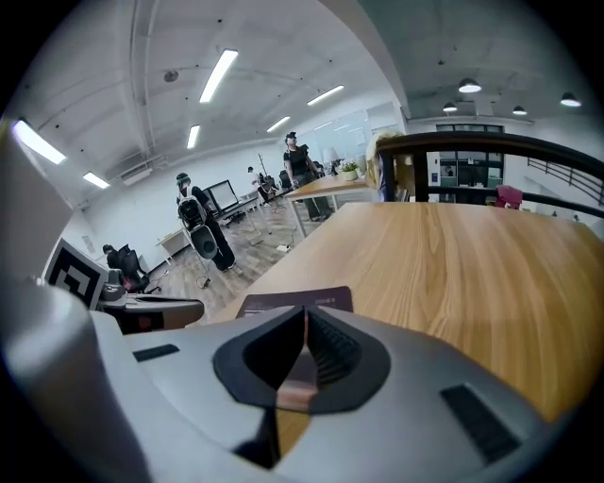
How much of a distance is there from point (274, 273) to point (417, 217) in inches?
18.15

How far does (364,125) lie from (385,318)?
521.1 centimetres

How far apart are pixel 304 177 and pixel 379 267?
86.79 inches

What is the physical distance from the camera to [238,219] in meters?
4.857

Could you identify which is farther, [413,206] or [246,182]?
[246,182]

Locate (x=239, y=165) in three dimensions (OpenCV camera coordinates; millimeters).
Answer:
(-2537, -2644, 4697)

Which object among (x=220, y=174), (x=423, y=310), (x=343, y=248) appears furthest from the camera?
(x=220, y=174)

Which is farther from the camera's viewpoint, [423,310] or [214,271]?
[214,271]

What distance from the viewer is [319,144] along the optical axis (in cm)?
471.6

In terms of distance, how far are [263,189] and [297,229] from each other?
2.956m

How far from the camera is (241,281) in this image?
163.2cm

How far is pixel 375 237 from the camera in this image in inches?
14.29

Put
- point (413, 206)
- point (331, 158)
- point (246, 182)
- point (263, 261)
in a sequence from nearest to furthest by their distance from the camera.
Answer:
point (413, 206) < point (331, 158) < point (263, 261) < point (246, 182)

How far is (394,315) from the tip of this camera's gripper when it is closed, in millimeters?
169

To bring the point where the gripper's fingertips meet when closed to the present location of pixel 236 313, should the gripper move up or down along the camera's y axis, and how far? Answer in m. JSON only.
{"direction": "down", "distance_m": 0.115}

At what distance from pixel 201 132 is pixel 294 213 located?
199.22 inches

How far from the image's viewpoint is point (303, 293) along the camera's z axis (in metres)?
0.271

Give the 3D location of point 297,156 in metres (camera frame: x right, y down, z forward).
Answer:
(-0.148, -1.278, 2.086)

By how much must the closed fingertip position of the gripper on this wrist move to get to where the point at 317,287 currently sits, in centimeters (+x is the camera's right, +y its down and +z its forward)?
(2.8, 5.1, 17.0)

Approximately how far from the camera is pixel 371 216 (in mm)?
476

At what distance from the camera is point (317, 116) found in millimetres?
4116

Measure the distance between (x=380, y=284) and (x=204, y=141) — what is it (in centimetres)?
598.3

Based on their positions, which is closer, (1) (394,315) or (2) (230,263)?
(1) (394,315)

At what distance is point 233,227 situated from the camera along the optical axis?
4.110 m

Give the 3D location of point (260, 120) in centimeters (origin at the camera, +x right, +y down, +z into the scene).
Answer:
(-181.5, -456.7, 452.5)

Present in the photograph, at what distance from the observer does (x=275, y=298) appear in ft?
0.913

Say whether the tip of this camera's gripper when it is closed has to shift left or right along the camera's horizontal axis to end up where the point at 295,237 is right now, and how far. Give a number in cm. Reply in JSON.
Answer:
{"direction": "left", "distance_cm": 17.3}
